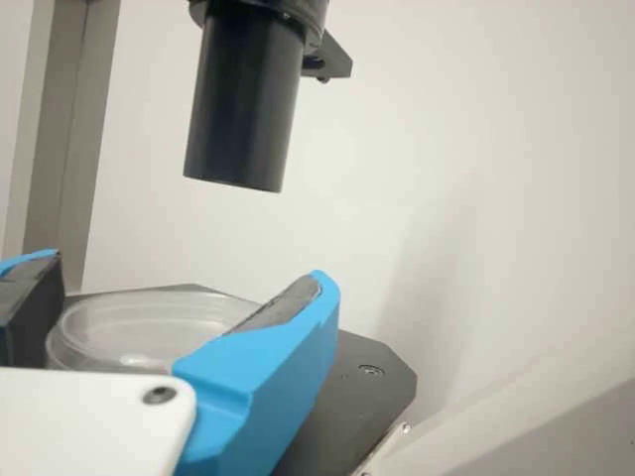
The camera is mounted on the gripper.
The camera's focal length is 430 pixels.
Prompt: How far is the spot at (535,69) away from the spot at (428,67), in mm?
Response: 87 millimetres

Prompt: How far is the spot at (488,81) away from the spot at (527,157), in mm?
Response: 72 millimetres

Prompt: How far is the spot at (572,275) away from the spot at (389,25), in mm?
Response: 271 millimetres

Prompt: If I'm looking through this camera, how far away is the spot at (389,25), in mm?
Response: 403 millimetres

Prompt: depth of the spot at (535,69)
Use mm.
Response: 351 millimetres

